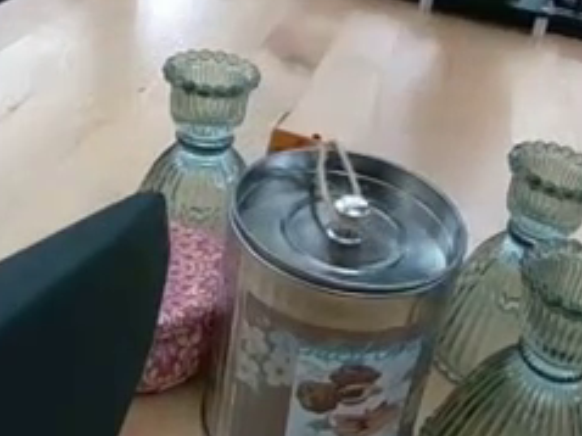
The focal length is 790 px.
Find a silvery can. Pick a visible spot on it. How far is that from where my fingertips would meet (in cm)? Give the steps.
Where the fingertips would meet: at (459, 237), depth ≈ 10.9 cm
Silvery can: at (334, 322), depth ≈ 21.6 cm
Ahead = object depth - fingertip depth = 21.6 - 10.9 = 10.7 cm
Right of the fingertips ≈ -2.4 cm
Down from the fingertips ≈ 4.2 cm
Total distance = √(ahead² + right² + down²) = √(10.7² + (-2.4)² + 4.2²) = 11.7 cm
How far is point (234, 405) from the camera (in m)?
0.24
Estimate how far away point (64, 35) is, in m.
0.53
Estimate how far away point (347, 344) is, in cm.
21.9
